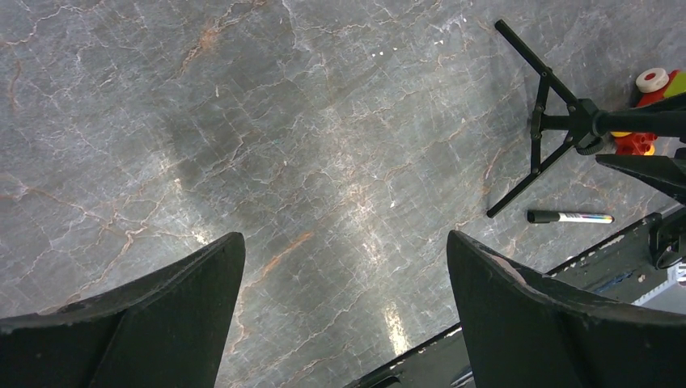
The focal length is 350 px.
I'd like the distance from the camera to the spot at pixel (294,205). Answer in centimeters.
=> around 29.1 centimeters
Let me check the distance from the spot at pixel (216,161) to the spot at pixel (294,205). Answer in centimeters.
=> around 7.1 centimeters
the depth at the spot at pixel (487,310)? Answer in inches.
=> around 4.1 inches
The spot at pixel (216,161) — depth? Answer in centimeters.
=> around 26.3 centimeters
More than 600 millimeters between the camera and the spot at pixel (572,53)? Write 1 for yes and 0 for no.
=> 0
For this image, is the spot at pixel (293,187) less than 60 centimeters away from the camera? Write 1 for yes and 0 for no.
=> 1
